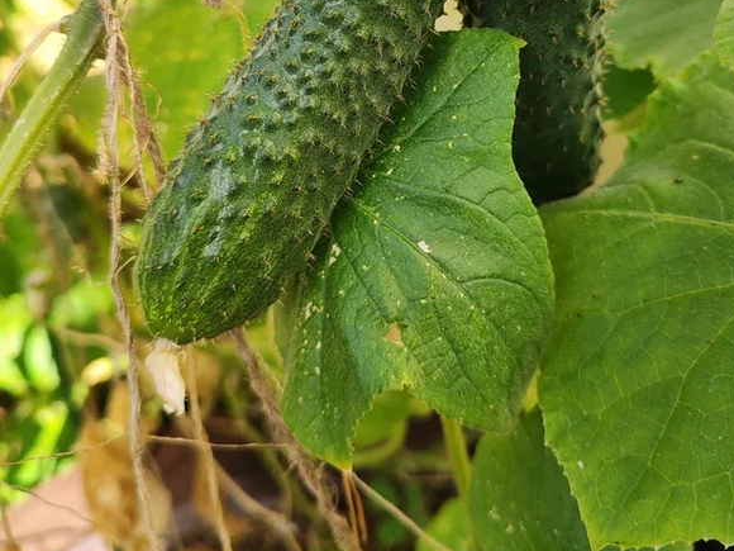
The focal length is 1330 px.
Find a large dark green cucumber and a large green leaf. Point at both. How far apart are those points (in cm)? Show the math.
Large dark green cucumber: pixel (308, 94), depth ≈ 26.9 cm
Large green leaf: pixel (427, 265), depth ≈ 27.3 cm
Difference across the image ≈ 4.3 cm
Depth difference = 27.3 - 26.9 = 0.4 cm
Total distance = √(difference across the image² + depth difference²) = √(4.3² + 0.4²) = 4.3 cm
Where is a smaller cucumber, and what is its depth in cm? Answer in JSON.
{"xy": [554, 56], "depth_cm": 30.3}
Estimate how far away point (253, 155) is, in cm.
26.5
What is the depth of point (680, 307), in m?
0.291
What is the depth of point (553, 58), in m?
0.303
